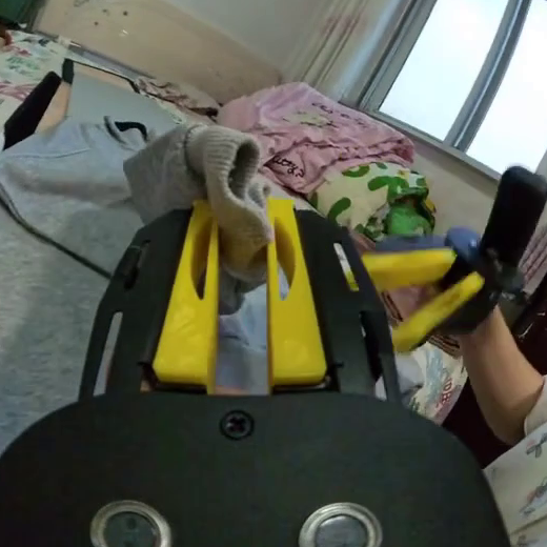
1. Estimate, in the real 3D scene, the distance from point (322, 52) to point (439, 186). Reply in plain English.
Around 1.48 meters.
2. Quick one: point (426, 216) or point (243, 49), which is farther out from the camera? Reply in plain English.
Point (243, 49) is farther.
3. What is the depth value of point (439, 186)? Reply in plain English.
1.62 meters or so.
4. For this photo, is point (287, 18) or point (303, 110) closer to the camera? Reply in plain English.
That's point (303, 110).
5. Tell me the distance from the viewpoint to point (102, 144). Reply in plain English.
It's roughly 0.53 meters from the lens.
